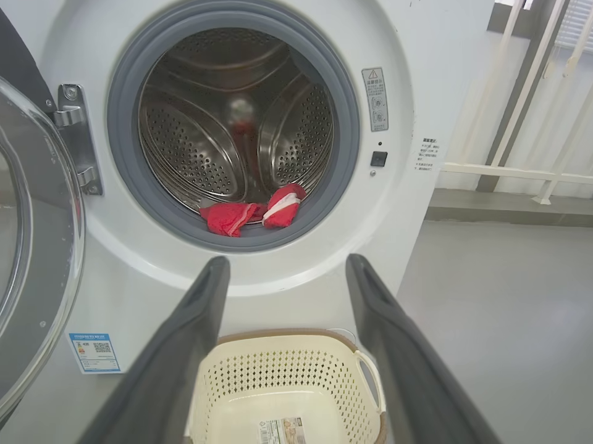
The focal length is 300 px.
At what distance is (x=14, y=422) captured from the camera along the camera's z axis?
1.560 ft

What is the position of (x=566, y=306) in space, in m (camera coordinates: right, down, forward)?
(0.847, 0.267, 0.934)

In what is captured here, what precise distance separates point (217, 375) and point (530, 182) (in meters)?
1.804

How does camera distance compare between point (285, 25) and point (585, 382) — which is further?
point (585, 382)

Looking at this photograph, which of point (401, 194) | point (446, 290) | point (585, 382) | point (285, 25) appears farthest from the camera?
point (446, 290)

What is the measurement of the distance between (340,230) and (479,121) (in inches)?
49.68

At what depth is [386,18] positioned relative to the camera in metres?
0.335

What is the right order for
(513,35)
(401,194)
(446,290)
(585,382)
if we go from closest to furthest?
1. (401,194)
2. (585,382)
3. (446,290)
4. (513,35)

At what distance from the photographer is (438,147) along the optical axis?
0.423m

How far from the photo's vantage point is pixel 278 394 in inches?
22.97

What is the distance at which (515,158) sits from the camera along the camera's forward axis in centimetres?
148.0

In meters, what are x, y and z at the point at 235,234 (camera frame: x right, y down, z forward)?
(-0.098, 0.021, 0.478)

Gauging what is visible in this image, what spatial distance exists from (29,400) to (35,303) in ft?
1.414

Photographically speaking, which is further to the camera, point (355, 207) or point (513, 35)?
point (513, 35)

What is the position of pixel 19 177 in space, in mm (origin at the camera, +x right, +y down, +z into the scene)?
(-239, -38, 241)

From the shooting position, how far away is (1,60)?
0.224 meters

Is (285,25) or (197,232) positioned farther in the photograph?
(197,232)

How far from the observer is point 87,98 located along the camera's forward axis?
33.6 cm

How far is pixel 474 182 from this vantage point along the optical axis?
157.2 centimetres

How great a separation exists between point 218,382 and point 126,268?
262mm

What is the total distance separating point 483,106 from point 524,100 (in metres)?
0.190

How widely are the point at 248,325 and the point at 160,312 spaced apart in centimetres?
15.0

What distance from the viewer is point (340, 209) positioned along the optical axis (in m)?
0.471
